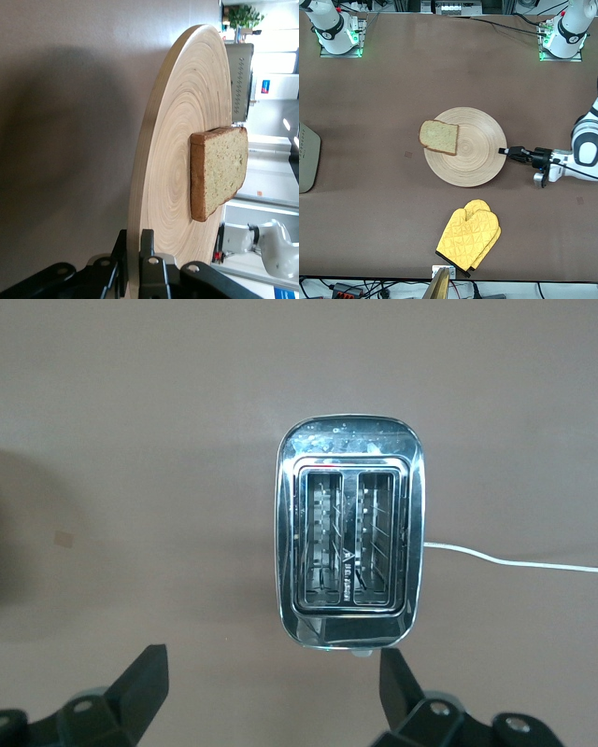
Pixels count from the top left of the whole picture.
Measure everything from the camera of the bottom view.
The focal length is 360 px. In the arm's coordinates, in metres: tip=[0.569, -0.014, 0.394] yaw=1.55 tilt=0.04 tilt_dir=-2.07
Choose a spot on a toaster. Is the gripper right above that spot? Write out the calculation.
Toaster: pixel (351, 531)
Where the gripper would land: (296, 561)
Gap right in the image ≈ 0.056 m
Gap up in the image ≈ 0.031 m
Image right, in the arm's axes = (cos(yaw), sin(yaw)) = (cos(1.55), sin(1.55)) = (0.021, 1.000)
Image up, in the arm's axes = (-sin(yaw), cos(yaw)) = (-1.000, 0.021)
Move = gap right * image right + gap up * image up = 0.056 * (0.021, 1.000) + 0.031 * (-1.000, 0.021) = (-0.030, 0.057) m
Goal = tip + move = (0.569, -0.014) + (-0.030, 0.057) = (0.539, 0.043) m
Length of the move = sqrt((-0.030)^2 + 0.057^2) = 0.064 m
Lined up (within 0.02 m)? 0.064 >= 0.02, so no
